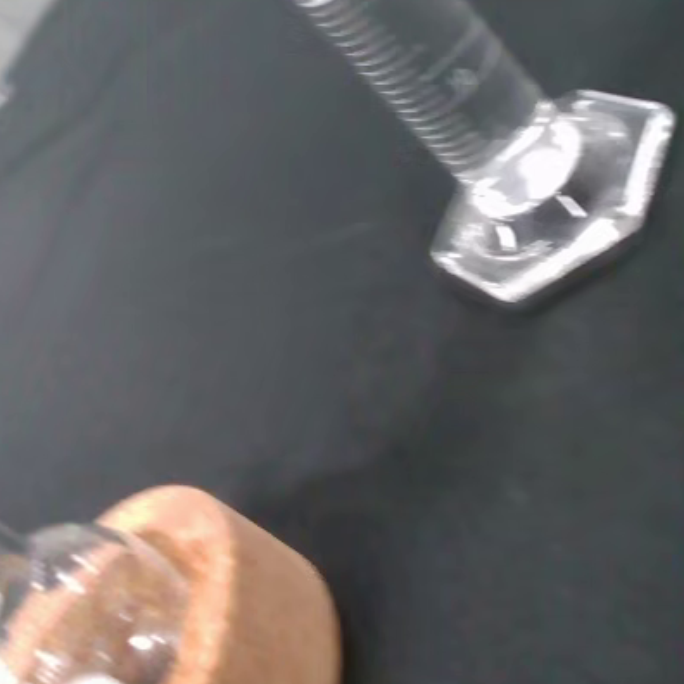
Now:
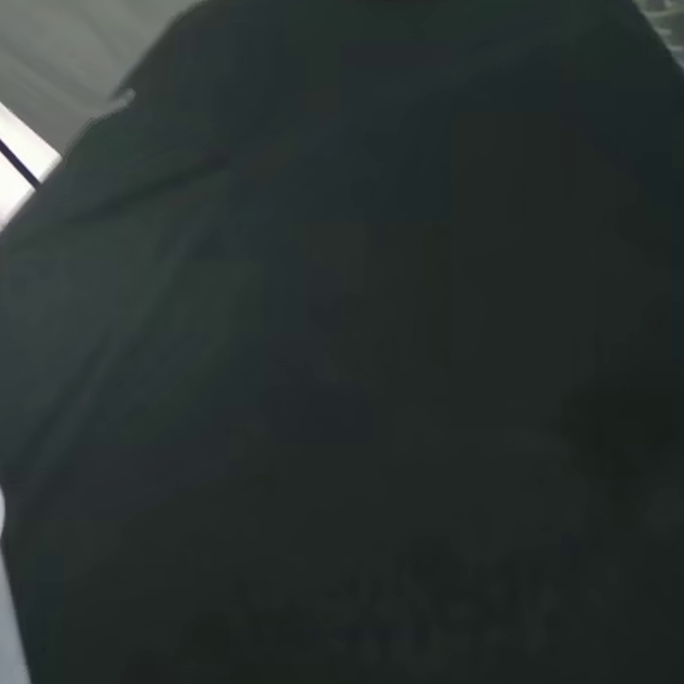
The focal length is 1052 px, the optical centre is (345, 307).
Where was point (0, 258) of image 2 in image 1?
out of view
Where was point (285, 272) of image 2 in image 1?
[146, 182]
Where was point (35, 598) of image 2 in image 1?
out of view
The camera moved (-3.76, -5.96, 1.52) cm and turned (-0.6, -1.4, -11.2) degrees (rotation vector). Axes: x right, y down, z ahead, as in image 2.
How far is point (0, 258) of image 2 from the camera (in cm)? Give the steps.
In image 1: out of view, so can't triangulate
Depth by eye ≈ 69.0 cm
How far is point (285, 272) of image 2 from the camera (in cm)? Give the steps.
In image 1: (146, 182)
Lens distortion: small
Without the rotation = (146, 182) rotated by (0.6, 1.4, 11.2) degrees = (201, 138)
Disparity in y = 138 − 272 = -134 px
Pixels from centre = 138 − 307 = -169 px
Depth = (focal length × move down − pixels from centre × move ahead) / disparity = (1052 × (-5.96) − (-169) × 1.52) / (-134) = (-6269.92 − (-256.88)) / (-134) = -6013.04 / (-134) = 44.9 cm
